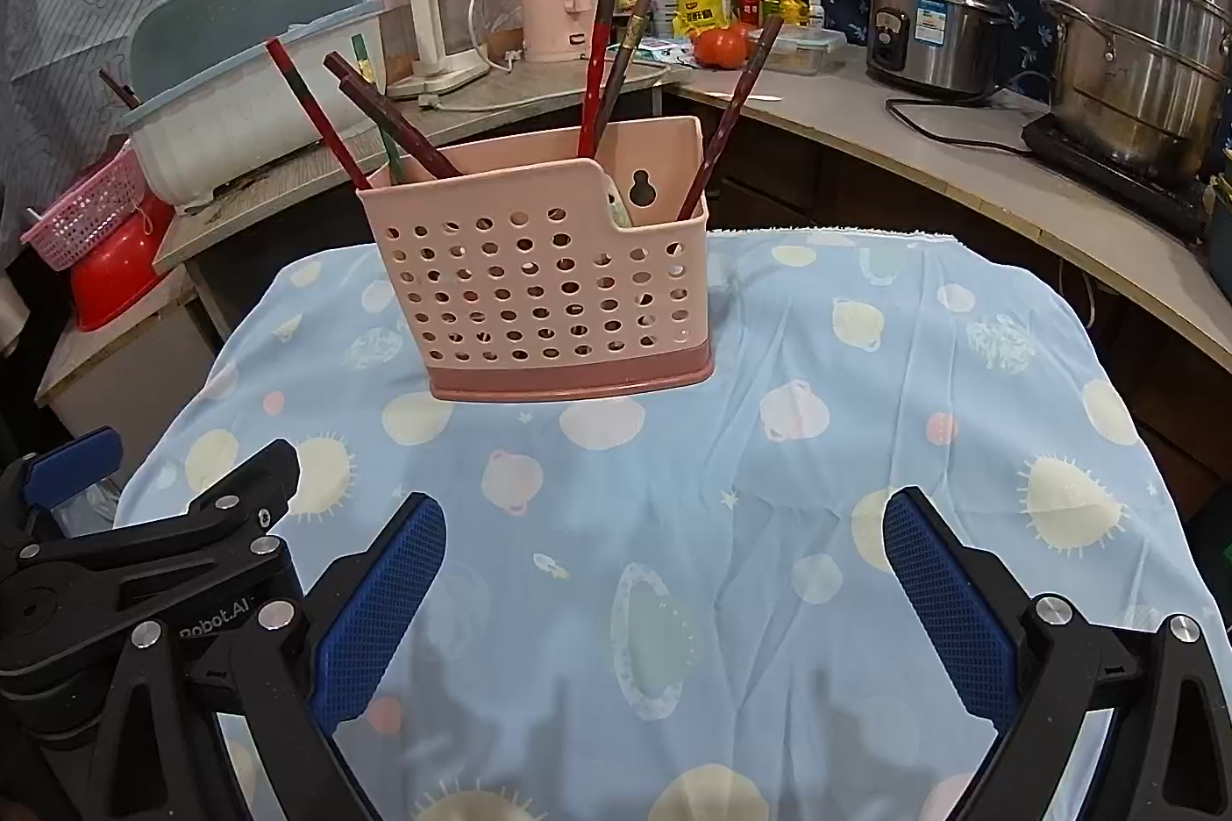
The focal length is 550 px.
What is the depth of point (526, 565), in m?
0.246
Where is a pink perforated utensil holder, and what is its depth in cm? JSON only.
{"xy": [523, 290], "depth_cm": 28.5}
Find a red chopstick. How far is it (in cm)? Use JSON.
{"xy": [274, 45], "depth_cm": 17.9}
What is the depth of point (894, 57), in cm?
75.7
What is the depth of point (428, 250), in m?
0.276
